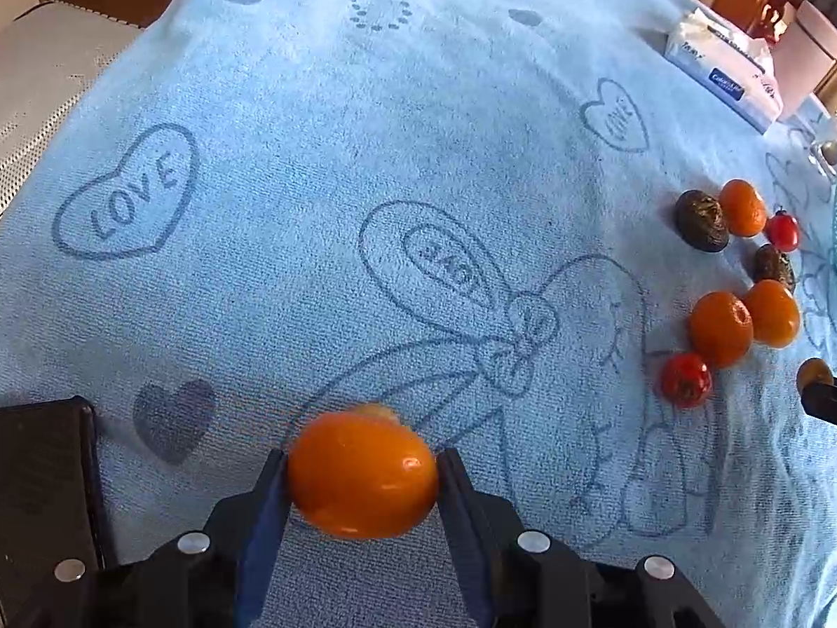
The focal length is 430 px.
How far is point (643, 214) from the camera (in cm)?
20.5
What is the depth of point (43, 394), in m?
0.152
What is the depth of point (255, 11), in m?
0.202
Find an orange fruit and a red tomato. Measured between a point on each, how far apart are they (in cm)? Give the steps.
Orange fruit: at (361, 474), depth ≈ 10.3 cm
Red tomato: at (684, 379), depth ≈ 15.9 cm
Gap in the image plane ≈ 15.0 cm
Depth gap = 15.9 − 10.3 = 5.6 cm
Distance = √(gap in the image plane² + depth gap²) = √(15.0² + 5.6²) = 16.0 cm
